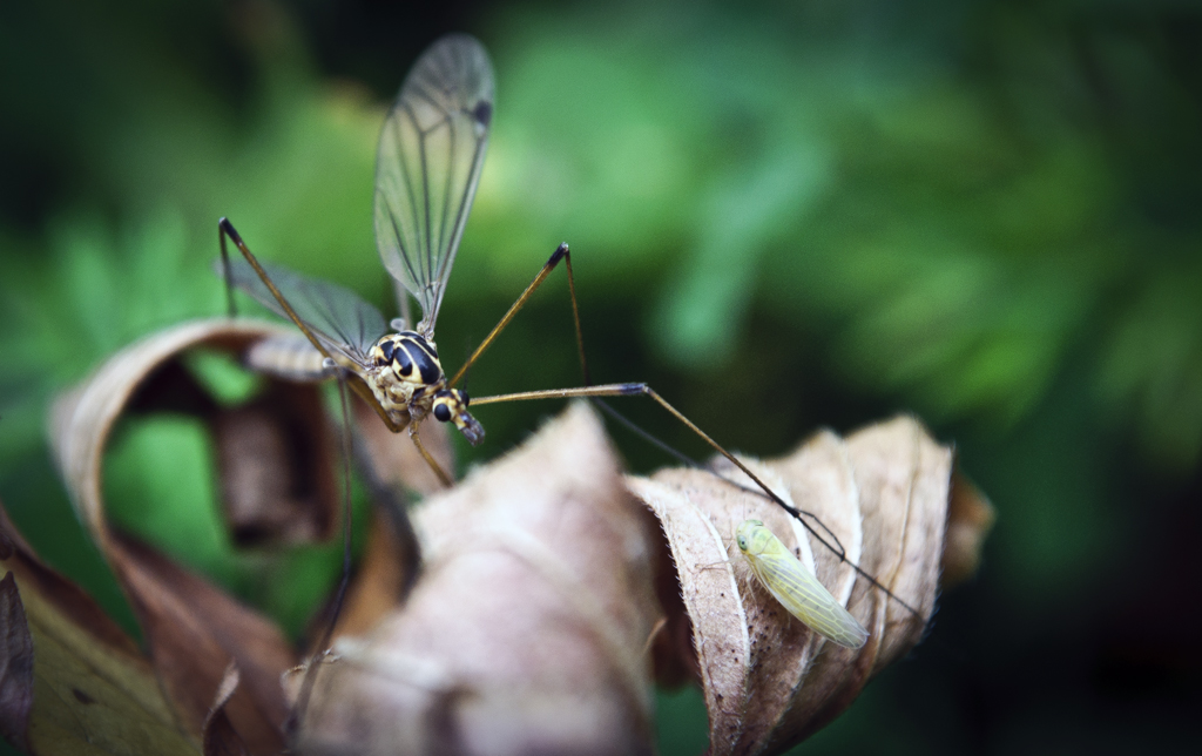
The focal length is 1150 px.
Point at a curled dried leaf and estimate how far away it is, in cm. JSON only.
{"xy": [156, 580], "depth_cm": 5.6}
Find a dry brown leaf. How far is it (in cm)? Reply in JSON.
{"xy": [754, 626], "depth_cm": 4.7}
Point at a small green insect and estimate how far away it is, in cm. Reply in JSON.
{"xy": [797, 586], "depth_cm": 4.6}
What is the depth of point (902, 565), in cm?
5.0
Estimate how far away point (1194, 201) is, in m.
0.083
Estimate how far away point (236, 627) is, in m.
0.057
